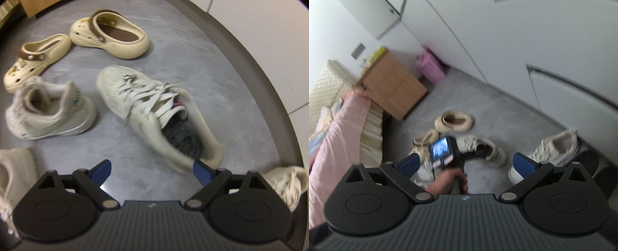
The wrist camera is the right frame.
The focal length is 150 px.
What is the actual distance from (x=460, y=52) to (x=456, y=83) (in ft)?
1.309

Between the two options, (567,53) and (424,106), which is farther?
(424,106)

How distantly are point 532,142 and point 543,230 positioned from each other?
1.777 ft

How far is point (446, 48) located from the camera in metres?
0.798

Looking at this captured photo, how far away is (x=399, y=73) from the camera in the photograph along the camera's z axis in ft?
3.472

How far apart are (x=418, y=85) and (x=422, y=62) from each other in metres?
0.222

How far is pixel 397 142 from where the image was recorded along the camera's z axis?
112.5 centimetres

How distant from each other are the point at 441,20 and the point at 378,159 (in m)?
0.838

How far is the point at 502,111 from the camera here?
0.692 meters

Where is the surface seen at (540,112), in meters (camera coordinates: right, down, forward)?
(0.331, -0.055, 0.570)

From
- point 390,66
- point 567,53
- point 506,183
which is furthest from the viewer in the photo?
point 390,66

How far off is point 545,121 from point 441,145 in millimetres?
429

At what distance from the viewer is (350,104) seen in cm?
92.5

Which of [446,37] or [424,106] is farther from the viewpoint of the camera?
[424,106]

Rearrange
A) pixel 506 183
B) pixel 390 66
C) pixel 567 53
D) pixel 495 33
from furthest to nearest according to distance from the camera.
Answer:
pixel 390 66 > pixel 506 183 > pixel 495 33 > pixel 567 53

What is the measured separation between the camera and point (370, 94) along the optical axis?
1.032 metres

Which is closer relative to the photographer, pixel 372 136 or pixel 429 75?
pixel 372 136

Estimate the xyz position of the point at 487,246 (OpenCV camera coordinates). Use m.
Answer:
(0.007, 0.039, 0.034)

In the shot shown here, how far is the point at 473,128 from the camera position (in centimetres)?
74.5

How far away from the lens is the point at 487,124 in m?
0.705

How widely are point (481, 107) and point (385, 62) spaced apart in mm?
846

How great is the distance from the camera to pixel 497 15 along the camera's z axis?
0.881ft

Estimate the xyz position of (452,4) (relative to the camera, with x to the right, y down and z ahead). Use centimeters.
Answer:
(-3.9, -38.7, 35.1)
